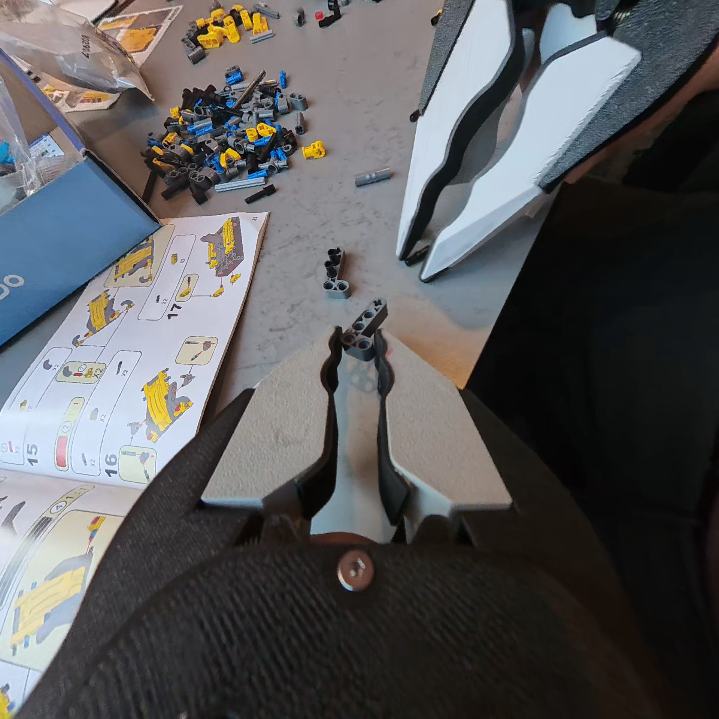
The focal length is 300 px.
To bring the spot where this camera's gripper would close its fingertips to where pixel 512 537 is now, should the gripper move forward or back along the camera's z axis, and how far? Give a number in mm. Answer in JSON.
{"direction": "back", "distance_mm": 94}

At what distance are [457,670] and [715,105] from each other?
865 mm

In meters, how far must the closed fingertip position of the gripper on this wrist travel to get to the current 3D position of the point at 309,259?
0.069

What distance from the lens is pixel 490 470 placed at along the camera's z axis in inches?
2.77

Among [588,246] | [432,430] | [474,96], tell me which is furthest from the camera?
[588,246]

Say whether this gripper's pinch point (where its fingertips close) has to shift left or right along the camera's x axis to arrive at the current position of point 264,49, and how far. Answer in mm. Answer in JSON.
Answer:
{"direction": "left", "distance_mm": 92}

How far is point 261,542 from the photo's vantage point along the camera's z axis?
0.057 meters

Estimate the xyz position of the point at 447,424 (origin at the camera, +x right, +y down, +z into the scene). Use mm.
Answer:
(24, 18, 83)

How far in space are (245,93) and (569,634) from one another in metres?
0.360

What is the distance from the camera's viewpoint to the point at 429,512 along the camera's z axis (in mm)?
66

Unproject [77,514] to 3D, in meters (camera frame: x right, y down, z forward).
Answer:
(-0.127, 0.070, 0.136)

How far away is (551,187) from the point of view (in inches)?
4.66

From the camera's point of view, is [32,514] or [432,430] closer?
[432,430]

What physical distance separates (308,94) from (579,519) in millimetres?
332

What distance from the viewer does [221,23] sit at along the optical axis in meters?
0.321

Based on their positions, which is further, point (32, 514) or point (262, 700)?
point (32, 514)

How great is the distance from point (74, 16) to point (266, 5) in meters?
0.176

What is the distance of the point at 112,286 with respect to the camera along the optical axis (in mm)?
209

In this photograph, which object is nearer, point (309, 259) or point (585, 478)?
point (309, 259)

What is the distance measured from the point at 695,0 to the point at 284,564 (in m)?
0.175

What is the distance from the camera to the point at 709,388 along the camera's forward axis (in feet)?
0.647

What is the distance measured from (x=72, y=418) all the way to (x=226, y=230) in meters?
0.144

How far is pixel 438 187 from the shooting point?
0.493ft

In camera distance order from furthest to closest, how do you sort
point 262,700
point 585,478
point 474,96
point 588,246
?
point 588,246 → point 585,478 → point 474,96 → point 262,700

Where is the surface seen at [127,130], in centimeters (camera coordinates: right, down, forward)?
(-21.9, -21.6, 28.5)

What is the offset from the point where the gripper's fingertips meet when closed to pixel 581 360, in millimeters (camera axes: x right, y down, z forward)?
(177, 16, 88)

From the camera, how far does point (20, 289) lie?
0.625 ft
